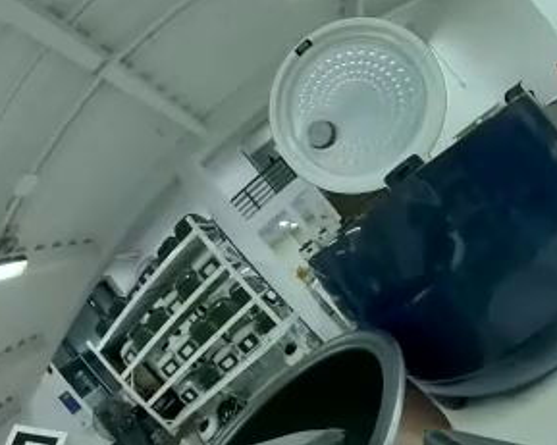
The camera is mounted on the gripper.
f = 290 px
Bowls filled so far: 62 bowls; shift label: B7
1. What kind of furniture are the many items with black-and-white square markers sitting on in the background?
A white shelving rack
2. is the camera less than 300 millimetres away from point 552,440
yes
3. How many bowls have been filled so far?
62 bowls
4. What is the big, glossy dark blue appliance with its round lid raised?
A rice cooker
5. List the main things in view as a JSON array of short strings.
["rice cooker", "dark pot", "shelving rack", "ceiling light", "railing"]
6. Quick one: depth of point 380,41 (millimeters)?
It's roughly 398 millimetres from the lens.
